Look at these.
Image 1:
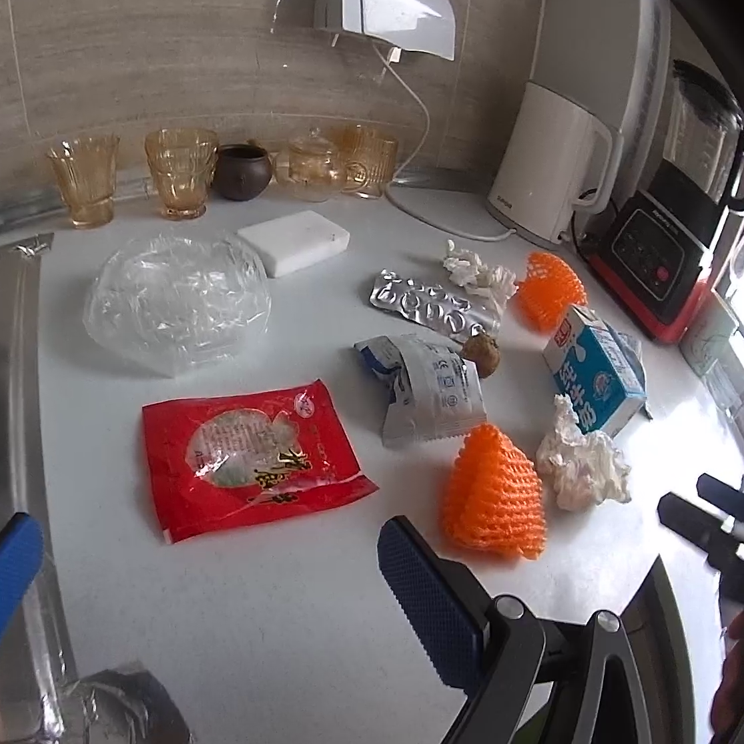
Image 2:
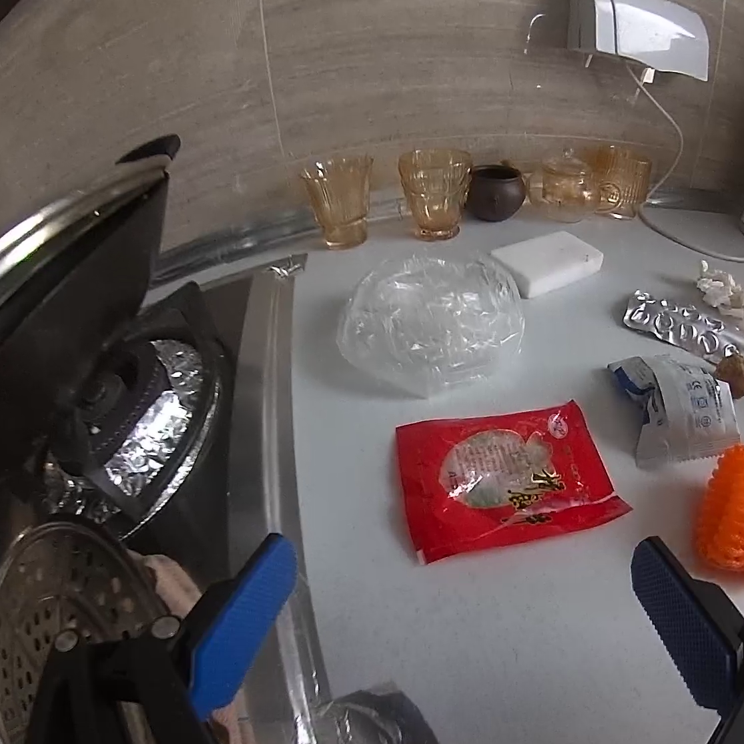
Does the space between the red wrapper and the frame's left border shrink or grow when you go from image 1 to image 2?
grow
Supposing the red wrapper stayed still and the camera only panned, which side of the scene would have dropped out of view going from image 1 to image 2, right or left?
right
